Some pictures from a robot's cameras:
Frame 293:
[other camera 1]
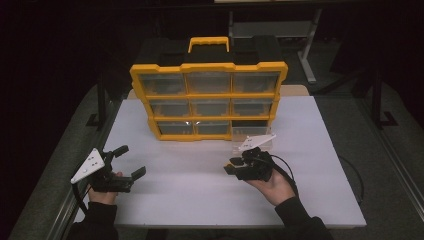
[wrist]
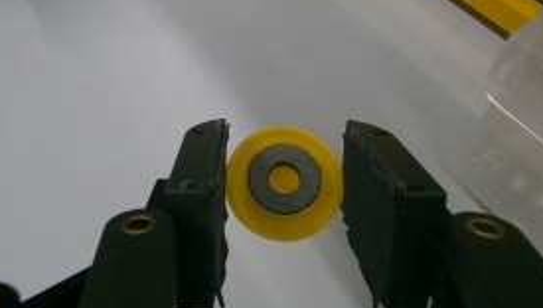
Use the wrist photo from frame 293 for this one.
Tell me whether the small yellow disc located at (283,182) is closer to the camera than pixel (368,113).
Yes
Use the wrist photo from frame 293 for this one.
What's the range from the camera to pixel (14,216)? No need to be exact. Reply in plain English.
Judging by eye, pixel (14,216) is 20 centimetres from the camera.
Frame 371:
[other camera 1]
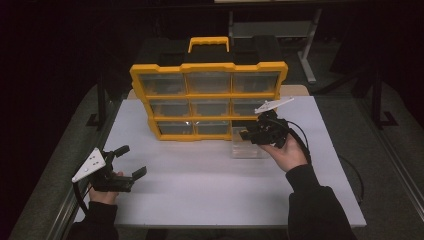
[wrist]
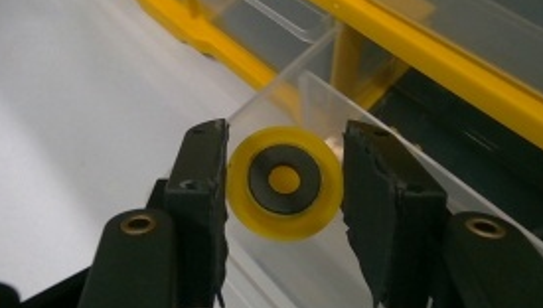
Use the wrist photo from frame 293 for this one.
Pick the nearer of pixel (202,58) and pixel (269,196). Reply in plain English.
Of pixel (202,58) and pixel (269,196), the one in front from the camera's view is pixel (269,196).
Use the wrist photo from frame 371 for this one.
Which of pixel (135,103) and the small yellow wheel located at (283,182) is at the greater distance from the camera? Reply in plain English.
Between pixel (135,103) and the small yellow wheel located at (283,182), the object deeper in the scene is pixel (135,103).
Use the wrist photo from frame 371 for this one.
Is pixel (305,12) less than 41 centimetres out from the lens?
Yes
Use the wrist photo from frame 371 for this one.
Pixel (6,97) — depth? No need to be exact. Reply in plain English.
The z-distance from the camera to pixel (6,97) is 29 centimetres.
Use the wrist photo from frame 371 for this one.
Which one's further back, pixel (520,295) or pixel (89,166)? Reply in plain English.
Depth comparison of pixel (520,295) and pixel (89,166): the farther is pixel (89,166).
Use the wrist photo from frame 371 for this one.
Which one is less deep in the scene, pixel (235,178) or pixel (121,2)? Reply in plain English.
Of pixel (235,178) and pixel (121,2), nearest the camera position is pixel (235,178).
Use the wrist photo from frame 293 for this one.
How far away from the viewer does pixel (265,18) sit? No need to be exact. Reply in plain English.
The estimated depth of pixel (265,18) from the camera is 24 centimetres.
